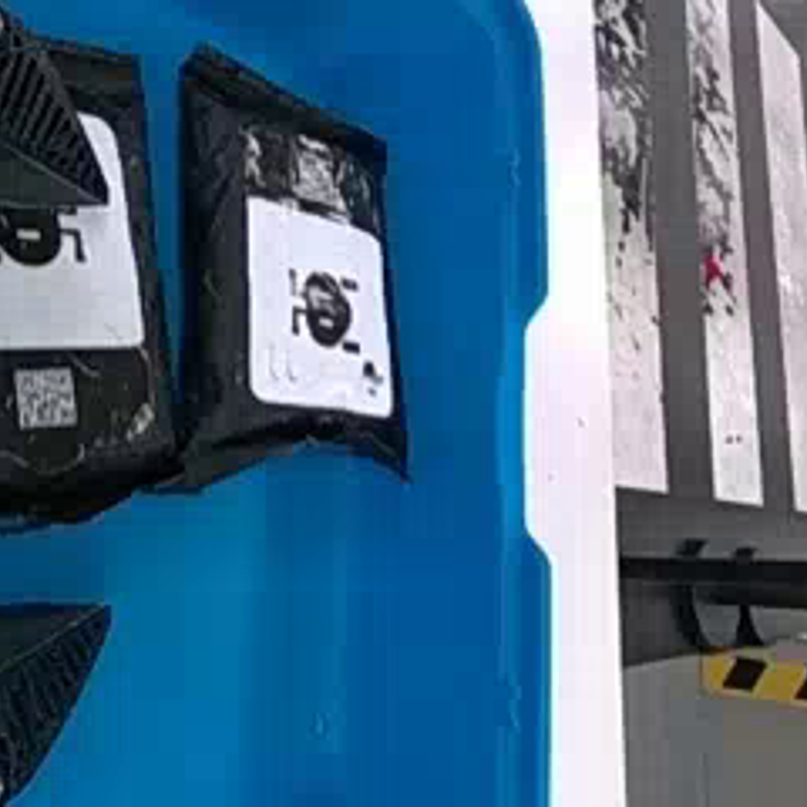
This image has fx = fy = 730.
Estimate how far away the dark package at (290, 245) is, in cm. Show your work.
Real size ≈ 12.0 cm
Endpoints: (290, 95), (290, 448)
Size in the image = 448 - 95 = 353 px
Depth = focal length * real size / size in the image = 730 * 12.0 / 353 = 24.8 cm
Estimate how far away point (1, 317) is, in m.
0.18
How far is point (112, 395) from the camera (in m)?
0.19
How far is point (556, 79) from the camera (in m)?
0.43
